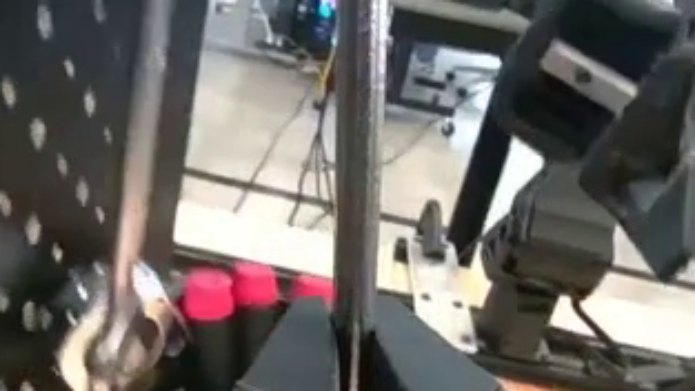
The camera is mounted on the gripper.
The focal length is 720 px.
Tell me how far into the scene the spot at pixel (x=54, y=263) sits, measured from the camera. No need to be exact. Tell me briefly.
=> Around 0.19 metres.
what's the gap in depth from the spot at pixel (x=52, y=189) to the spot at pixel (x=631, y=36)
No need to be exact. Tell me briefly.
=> The gap is 0.07 metres.
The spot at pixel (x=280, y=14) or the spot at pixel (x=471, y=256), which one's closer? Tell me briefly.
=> Should be the spot at pixel (x=471, y=256).
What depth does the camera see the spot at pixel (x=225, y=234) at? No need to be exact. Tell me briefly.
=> I'd estimate 0.71 metres.
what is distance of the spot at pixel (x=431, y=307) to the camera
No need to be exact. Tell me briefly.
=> 0.65 metres.
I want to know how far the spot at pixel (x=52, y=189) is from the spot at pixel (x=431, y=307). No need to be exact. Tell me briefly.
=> Around 0.51 metres.
